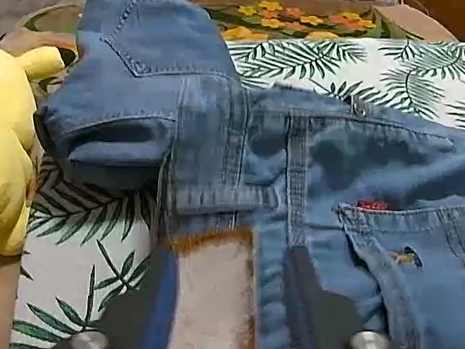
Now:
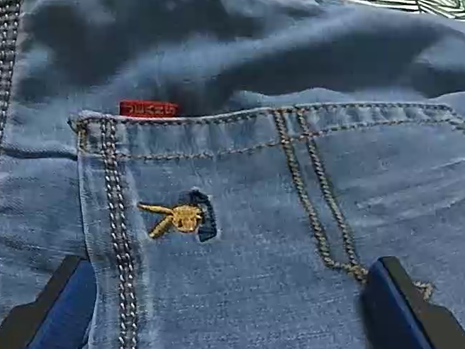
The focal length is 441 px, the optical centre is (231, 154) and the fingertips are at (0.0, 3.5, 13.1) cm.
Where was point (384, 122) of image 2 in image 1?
out of view
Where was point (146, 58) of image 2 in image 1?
[367, 175]
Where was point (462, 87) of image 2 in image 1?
out of view
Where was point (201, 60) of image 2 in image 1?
[396, 177]
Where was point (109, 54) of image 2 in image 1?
[351, 171]
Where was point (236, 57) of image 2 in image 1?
[413, 176]
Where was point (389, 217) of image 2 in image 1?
out of view
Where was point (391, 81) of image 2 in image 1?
out of view
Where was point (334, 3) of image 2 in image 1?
[459, 141]
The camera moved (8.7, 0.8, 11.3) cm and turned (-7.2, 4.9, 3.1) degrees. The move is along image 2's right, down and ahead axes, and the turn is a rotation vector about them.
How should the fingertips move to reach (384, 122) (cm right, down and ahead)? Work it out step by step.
Same point in image 1: out of view, so can't triangulate
Depth ≈ 13.8 cm
Right of the camera ≈ 5.0 cm
Down from the camera ≈ -1.0 cm
From the fingertips = (right, down, depth) − fingertips = (5.0, -1.0, 13.8) − (0.0, 3.5, 13.1) = (5.0, -4.5, 0.7) cm
Between the fingers? no
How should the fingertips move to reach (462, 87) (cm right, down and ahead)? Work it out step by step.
Same point in image 1: out of view, so can't triangulate
Depth ≈ 17.2 cm
Right of the camera ≈ 10.1 cm
Down from the camera ≈ -2.9 cm
From the fingertips = (right, down, depth) − fingertips = (10.1, -2.9, 17.2) − (0.0, 3.5, 13.1) = (10.1, -6.4, 4.1) cm
Between the fingers? no
